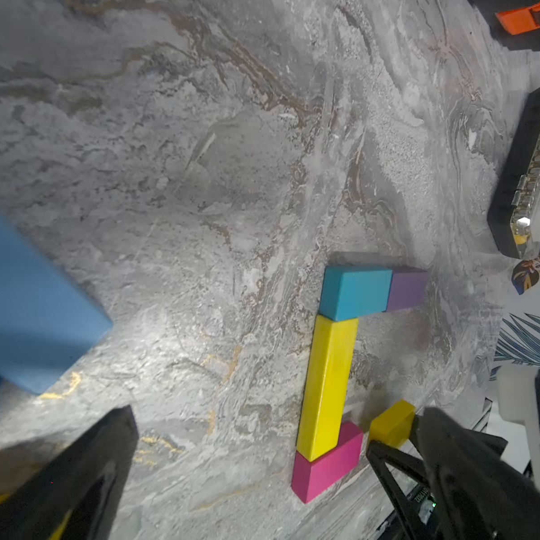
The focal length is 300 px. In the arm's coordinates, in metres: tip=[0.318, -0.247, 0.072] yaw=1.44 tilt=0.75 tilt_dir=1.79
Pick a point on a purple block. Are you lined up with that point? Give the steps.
Purple block: pixel (407, 286)
Going straight down, the gripper lands at: (190, 348)
Gap right in the image ≈ 0.173 m
Gap up in the image ≈ -0.006 m (measured in the arm's xy plane; from this camera angle, the point appears above the landing spot)
Image right, in the arm's axes = (cos(yaw), sin(yaw)) = (cos(1.44), sin(1.44)) = (0.130, 0.991)
Image up, in the arm's axes = (-sin(yaw), cos(yaw)) = (-0.991, 0.130)
Move = gap right × image right + gap up × image up = 0.173 × (0.130, 0.991) + (-0.006) × (-0.991, 0.130) = (0.028, 0.171) m
Target = tip + move = (0.318, -0.247) + (0.028, 0.171) = (0.346, -0.076) m
Length of the move = √(0.028² + 0.171²) = 0.173 m
Lined up (within 0.02 m)? 0.173 ≥ 0.02, so no
